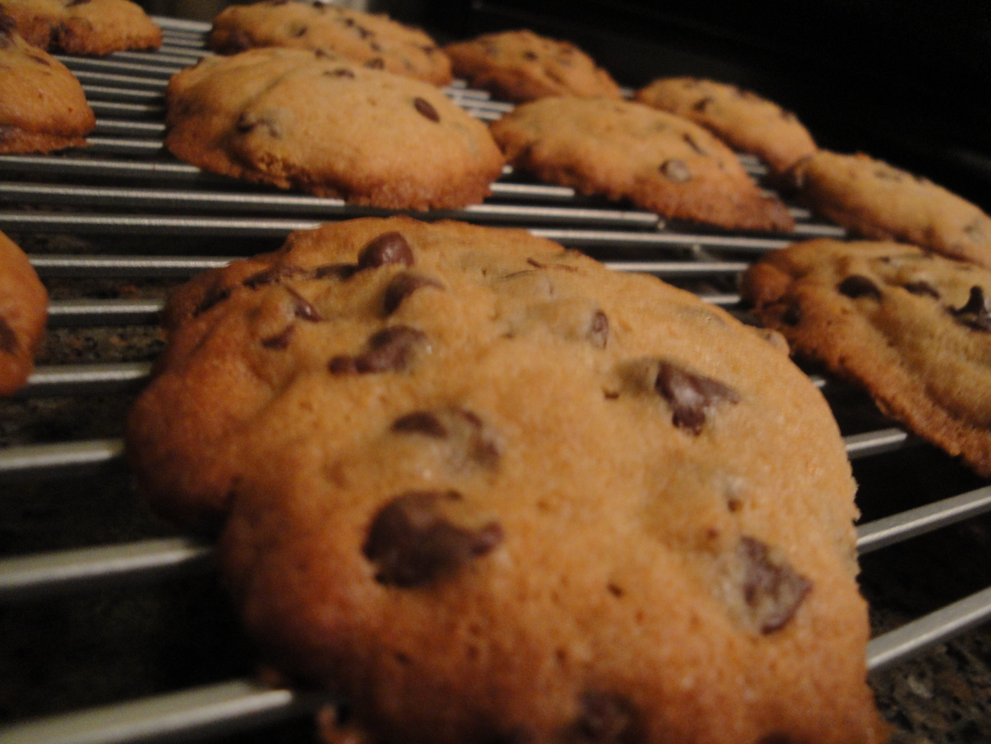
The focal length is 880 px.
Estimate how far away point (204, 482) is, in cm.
9.8
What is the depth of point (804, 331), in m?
0.15
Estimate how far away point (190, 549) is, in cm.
9.5
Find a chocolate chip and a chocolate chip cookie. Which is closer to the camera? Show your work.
Chocolate chip: at (423, 540), depth ≈ 9.0 cm
Chocolate chip cookie: at (329, 131), depth ≈ 15.9 cm
Compare the depths: 9.0 < 15.9
Closer: chocolate chip
